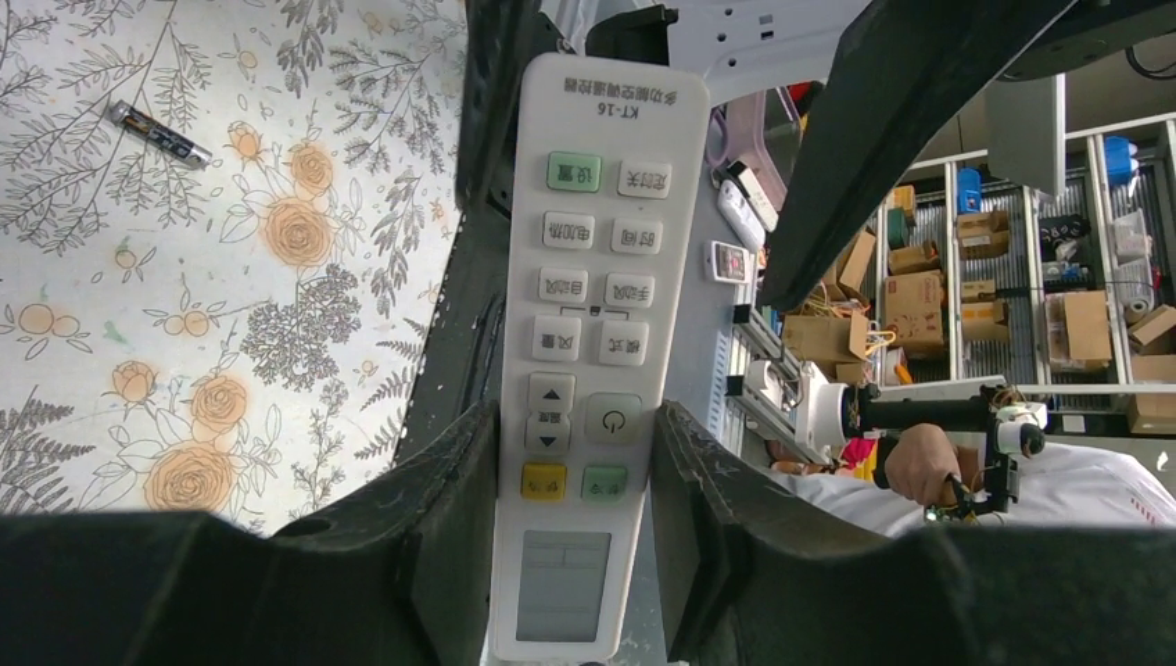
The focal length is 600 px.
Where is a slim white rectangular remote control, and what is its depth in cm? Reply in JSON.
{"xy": [615, 114], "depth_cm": 10.9}
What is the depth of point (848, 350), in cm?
316.1
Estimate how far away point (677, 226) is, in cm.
11.7
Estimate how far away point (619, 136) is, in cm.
11.0
